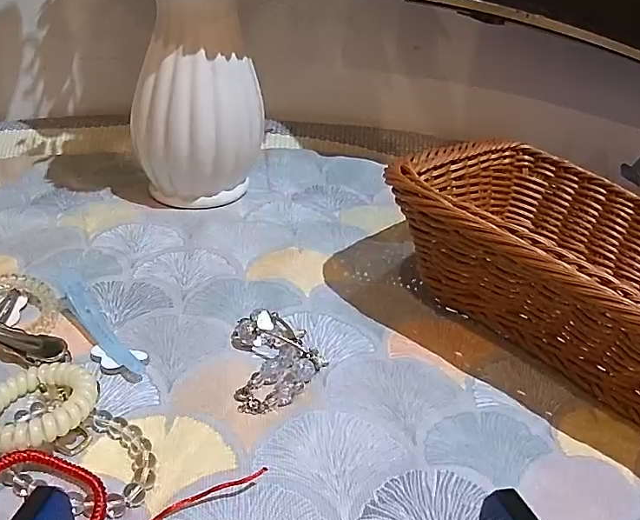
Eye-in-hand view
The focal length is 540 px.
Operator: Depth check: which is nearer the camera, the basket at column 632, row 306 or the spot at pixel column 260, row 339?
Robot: The basket at column 632, row 306, by the look of it.
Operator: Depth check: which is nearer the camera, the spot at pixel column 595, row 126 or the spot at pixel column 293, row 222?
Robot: The spot at pixel column 293, row 222, by the look of it.
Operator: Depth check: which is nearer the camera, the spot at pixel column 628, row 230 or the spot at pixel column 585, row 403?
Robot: The spot at pixel column 585, row 403, by the look of it.
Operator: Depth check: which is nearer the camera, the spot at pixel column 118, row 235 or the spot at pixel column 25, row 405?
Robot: The spot at pixel column 25, row 405, by the look of it.
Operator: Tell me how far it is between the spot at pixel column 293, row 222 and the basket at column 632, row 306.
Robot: approx 22.5 cm
